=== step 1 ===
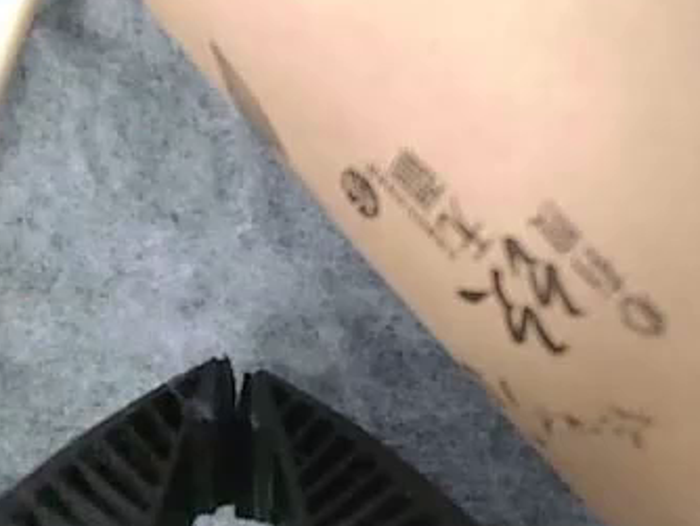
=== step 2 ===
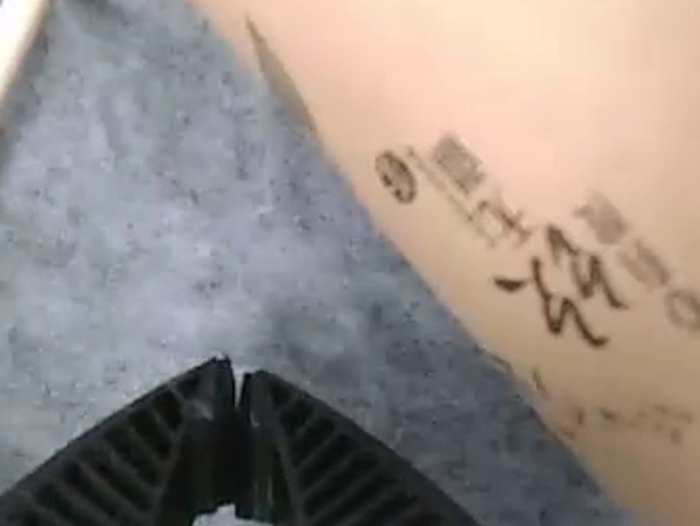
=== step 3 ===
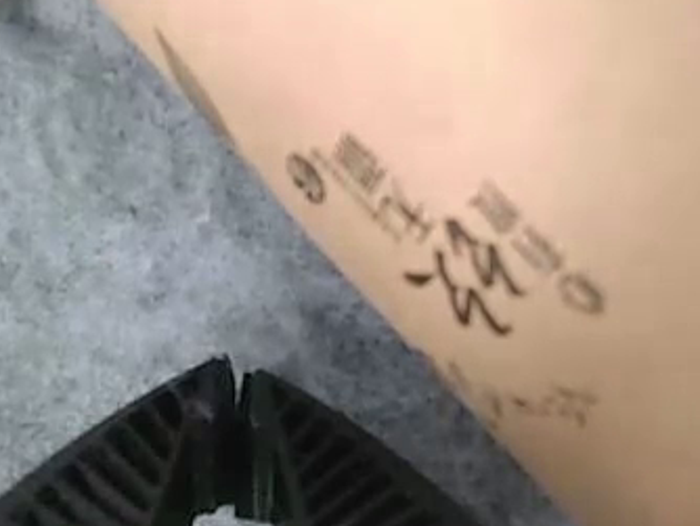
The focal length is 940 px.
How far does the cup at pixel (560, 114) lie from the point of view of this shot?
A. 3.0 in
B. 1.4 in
A.
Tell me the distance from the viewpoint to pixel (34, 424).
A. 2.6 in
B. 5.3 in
B.
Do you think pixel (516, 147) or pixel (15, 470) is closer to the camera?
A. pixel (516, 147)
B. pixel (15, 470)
A.
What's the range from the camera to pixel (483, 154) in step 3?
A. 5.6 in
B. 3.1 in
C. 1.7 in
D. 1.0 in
B.
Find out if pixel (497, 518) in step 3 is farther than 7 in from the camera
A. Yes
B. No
B.
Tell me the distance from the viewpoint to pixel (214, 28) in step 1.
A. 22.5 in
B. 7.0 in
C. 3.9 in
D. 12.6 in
C.
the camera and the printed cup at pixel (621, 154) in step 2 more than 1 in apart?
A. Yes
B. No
A.
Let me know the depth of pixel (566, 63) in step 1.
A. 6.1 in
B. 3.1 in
B.
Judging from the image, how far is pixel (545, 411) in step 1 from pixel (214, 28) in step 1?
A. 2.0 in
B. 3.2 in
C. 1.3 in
A.
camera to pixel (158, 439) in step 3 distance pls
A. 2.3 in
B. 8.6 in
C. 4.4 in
C.
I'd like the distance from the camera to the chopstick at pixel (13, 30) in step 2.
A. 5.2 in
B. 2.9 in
A.
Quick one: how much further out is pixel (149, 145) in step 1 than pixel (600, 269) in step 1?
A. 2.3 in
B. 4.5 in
A.
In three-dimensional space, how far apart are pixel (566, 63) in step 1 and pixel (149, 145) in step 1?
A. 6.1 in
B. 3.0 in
B.
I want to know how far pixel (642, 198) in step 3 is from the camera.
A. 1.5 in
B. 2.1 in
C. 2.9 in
C.
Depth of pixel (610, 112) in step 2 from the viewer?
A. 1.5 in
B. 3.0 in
B.
